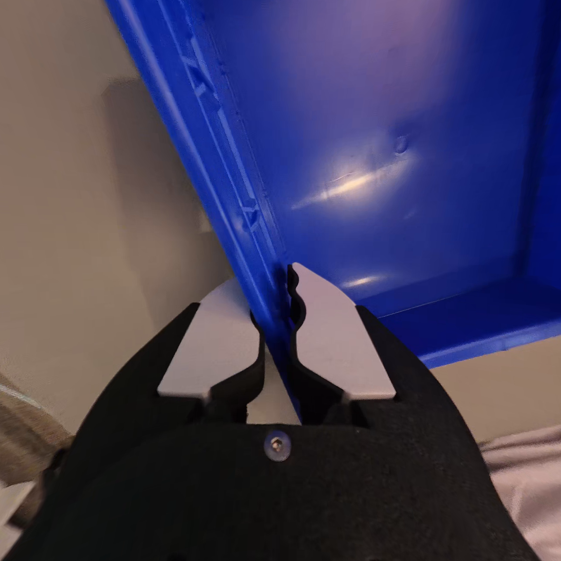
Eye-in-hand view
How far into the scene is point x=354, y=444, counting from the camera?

5.0 centimeters

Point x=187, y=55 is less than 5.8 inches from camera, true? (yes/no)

Yes

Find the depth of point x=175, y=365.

7.0 centimeters

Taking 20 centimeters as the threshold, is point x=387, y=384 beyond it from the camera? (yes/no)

No

